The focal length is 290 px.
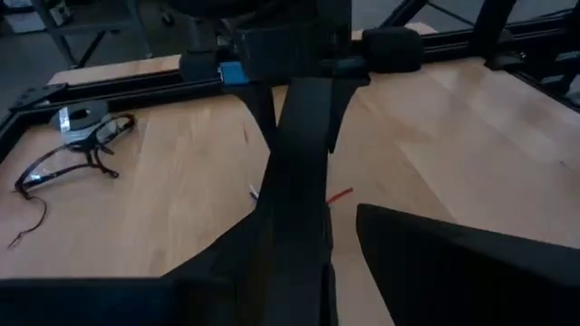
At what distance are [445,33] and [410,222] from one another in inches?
21.88

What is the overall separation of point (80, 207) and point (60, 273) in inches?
2.94

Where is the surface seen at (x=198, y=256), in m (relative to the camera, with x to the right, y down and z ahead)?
(-0.021, 0.020, 0.065)

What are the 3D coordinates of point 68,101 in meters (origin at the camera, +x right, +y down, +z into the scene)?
(-0.325, -0.092, 0.422)

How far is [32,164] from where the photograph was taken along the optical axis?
0.340 meters

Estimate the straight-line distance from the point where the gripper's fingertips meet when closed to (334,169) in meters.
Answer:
0.211

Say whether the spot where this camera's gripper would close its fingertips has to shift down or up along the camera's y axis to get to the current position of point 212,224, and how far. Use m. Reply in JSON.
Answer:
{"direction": "down", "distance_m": 0.036}

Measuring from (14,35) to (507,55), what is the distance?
428.6 centimetres

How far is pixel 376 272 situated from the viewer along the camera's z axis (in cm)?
9.0

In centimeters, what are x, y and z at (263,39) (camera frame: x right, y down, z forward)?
(-1.6, -7.1, 16.5)

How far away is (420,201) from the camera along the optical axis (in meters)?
0.281

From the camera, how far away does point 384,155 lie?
13.02 inches

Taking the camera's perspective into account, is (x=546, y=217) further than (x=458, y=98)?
No

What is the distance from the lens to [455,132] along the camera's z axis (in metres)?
0.354

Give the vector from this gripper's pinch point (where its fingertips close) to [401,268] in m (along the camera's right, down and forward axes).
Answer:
(0.018, 0.007, -0.035)

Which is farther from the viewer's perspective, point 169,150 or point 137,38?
point 137,38

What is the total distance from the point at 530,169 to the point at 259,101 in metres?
0.287

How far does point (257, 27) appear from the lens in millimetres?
162

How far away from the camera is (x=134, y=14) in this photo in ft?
7.420

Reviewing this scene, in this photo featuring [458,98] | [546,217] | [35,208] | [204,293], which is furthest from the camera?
[458,98]

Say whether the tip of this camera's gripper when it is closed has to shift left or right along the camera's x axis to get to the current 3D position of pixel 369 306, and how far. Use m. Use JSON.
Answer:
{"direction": "right", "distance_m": 0.046}

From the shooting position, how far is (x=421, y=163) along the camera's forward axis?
1.043 ft

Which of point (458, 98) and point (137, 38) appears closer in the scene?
point (458, 98)

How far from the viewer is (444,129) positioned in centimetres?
35.8

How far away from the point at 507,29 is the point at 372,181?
1.461ft

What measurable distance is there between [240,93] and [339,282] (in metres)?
0.172

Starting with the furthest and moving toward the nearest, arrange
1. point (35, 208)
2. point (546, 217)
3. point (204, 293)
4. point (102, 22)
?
point (102, 22) > point (35, 208) > point (546, 217) > point (204, 293)
